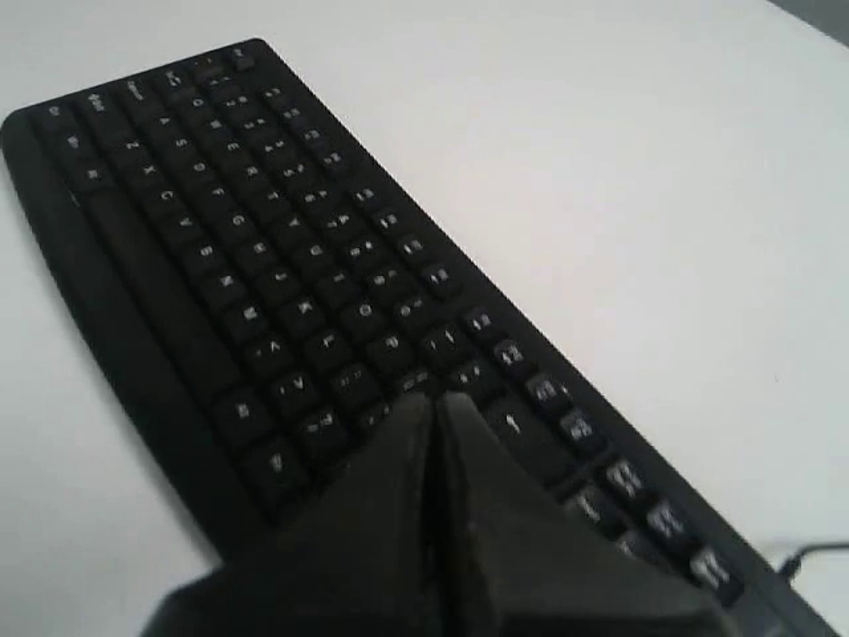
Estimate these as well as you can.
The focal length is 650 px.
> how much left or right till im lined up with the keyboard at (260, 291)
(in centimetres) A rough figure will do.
About 6 centimetres to the left, I think.
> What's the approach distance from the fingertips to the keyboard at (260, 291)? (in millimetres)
Estimated 144 millimetres.
